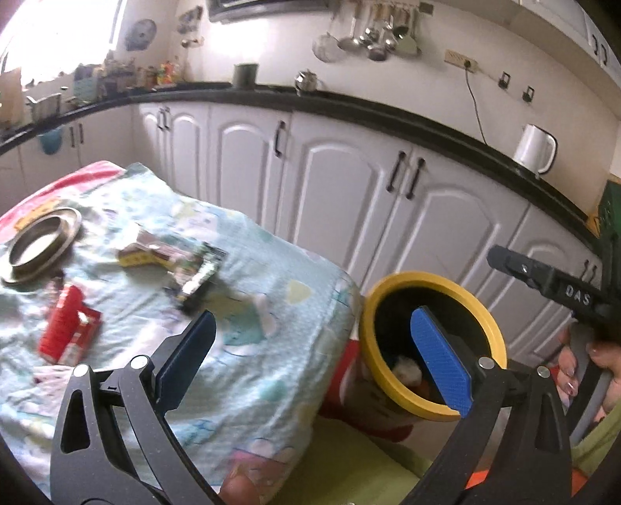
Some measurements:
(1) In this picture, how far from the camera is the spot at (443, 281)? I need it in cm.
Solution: 40.7 cm
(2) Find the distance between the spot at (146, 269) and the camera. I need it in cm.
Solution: 24.0 cm
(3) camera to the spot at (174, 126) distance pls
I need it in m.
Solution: 0.940 m
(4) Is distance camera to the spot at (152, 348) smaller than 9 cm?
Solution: no
